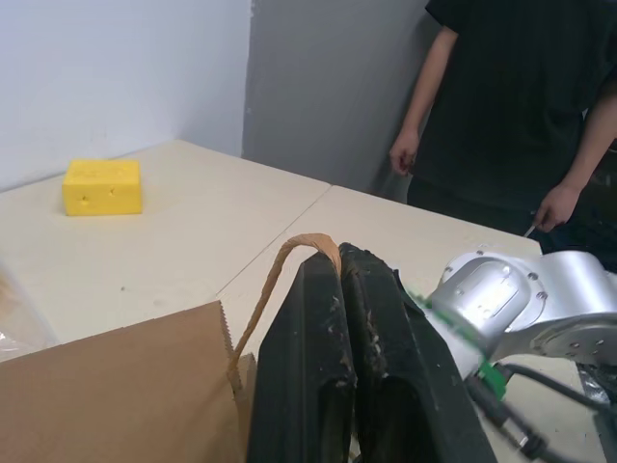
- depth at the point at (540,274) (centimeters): 23.4
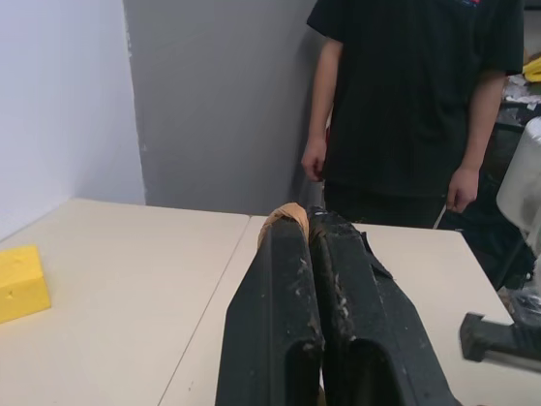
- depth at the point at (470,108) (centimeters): 89.5
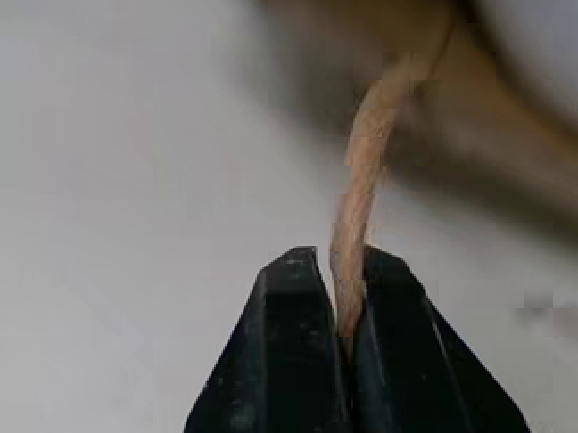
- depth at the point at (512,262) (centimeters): 15.3
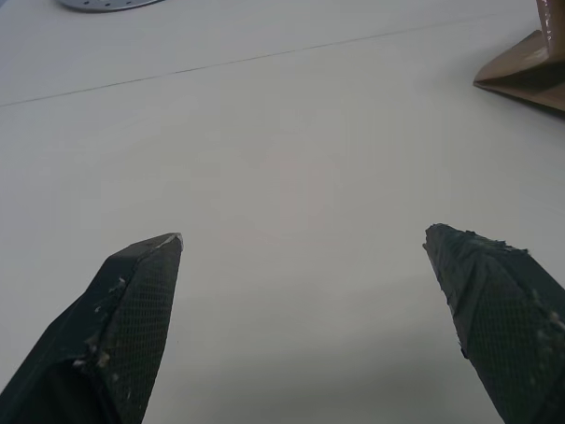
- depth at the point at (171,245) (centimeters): 9.1
